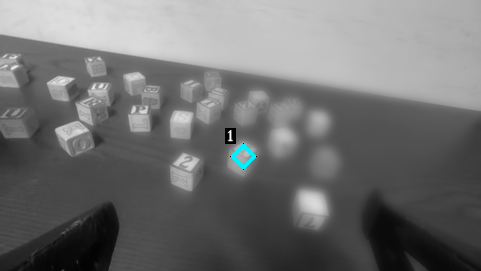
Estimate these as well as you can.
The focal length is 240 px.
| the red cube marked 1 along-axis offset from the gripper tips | 19 centimeters |
